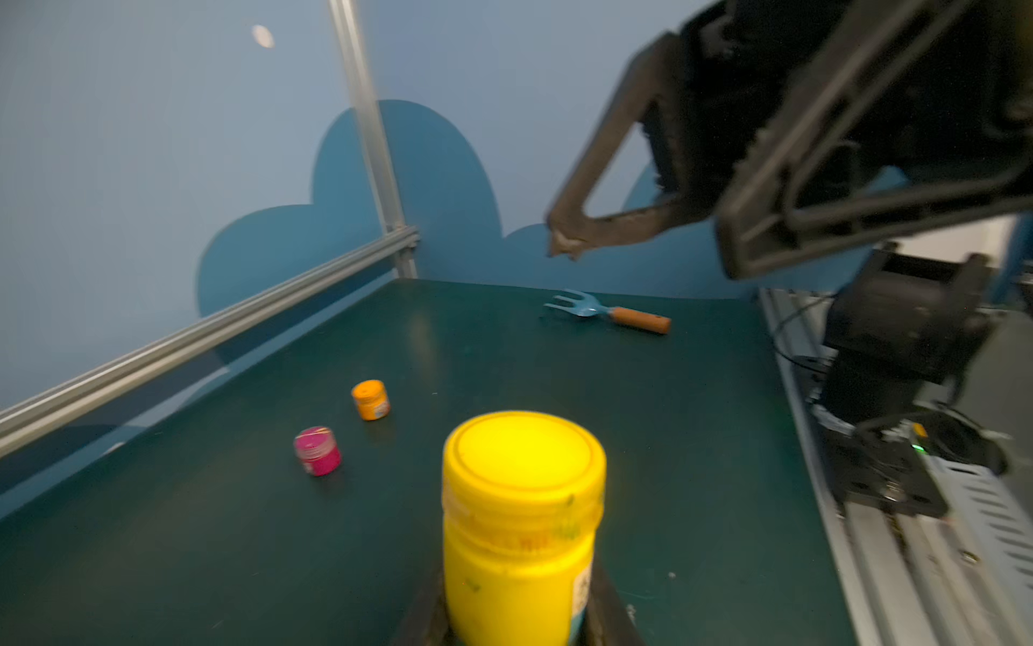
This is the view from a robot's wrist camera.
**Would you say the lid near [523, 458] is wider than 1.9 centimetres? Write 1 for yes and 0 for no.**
1

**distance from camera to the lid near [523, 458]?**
6.7 centimetres

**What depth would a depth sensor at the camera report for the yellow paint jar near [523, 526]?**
6.0 centimetres

